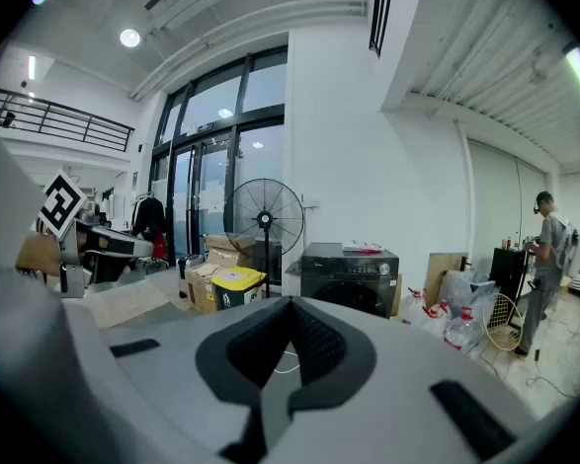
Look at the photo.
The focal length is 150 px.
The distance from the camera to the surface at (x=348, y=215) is 5.1 ft.
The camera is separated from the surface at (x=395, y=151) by 4.4 ft.
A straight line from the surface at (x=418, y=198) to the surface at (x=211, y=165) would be 10.2 ft long.
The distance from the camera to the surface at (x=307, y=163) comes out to 5.3 ft.
